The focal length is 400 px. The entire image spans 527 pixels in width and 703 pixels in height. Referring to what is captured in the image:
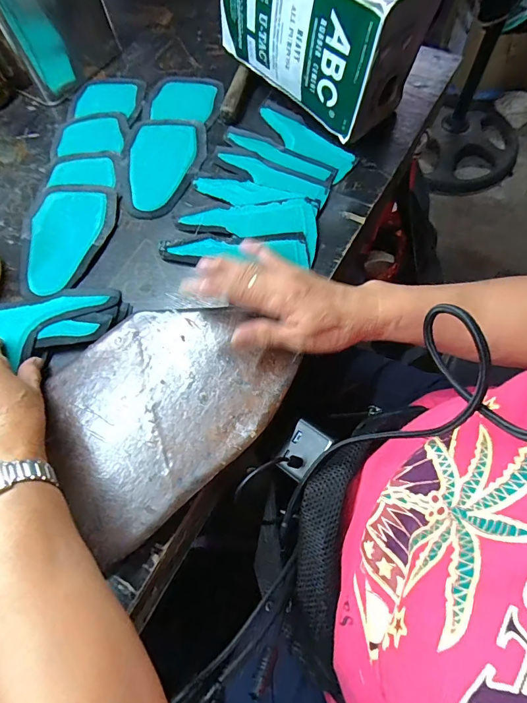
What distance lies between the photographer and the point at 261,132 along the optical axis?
20.31 inches

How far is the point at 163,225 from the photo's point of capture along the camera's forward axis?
18.23 inches

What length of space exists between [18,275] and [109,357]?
0.17 meters

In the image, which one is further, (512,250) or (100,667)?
(512,250)

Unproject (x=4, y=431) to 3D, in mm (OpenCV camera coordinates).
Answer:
(-187, 58, 285)

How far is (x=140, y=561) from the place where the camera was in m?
0.32

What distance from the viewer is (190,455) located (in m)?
0.33

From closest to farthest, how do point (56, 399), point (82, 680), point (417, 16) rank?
point (82, 680)
point (56, 399)
point (417, 16)

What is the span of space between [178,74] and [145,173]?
0.20 metres

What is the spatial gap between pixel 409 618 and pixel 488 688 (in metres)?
0.04

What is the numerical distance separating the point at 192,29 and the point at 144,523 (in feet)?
2.31

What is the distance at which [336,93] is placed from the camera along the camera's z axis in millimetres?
448

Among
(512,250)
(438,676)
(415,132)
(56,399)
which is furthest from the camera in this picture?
(512,250)

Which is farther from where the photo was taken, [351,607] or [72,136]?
[72,136]

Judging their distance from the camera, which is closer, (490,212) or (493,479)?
(493,479)

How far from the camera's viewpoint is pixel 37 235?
464mm

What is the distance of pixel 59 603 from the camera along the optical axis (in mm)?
220

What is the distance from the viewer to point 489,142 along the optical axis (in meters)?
1.39

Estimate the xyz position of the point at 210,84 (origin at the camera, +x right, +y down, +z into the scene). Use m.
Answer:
(-0.075, -0.376, 0.556)

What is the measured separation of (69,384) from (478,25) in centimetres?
154.0

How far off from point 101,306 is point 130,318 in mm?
41

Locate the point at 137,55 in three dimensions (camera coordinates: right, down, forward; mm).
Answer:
(-191, -448, 598)

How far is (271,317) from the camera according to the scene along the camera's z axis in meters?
0.34
